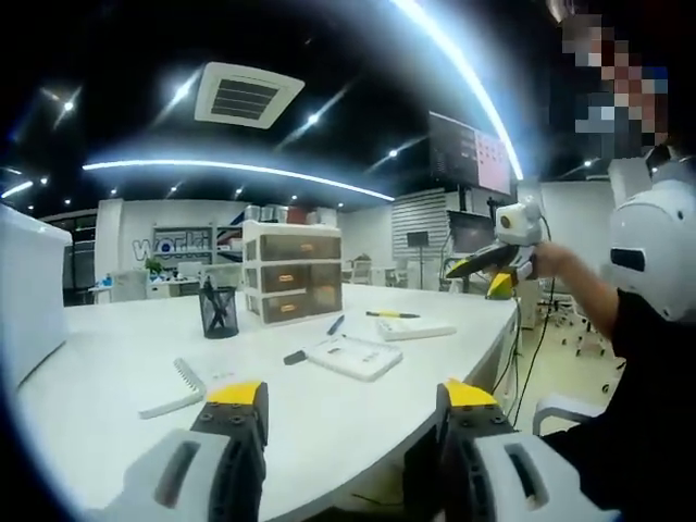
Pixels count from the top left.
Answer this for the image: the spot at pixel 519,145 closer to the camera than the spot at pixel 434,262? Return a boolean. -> True
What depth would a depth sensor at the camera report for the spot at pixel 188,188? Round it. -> In camera coordinates, the spot at pixel 188,188 has a depth of 13 feet.
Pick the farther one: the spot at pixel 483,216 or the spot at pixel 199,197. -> Of the spot at pixel 483,216 and the spot at pixel 199,197, the more distant from the viewpoint is the spot at pixel 199,197.
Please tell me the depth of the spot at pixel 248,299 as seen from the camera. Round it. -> From the lens, the spot at pixel 248,299 is about 2 feet away.
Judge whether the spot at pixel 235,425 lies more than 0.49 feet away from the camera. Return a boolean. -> False
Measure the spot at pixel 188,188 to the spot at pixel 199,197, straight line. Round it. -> The straight-line distance between the spot at pixel 188,188 and the spot at pixel 199,197 is 2 feet.
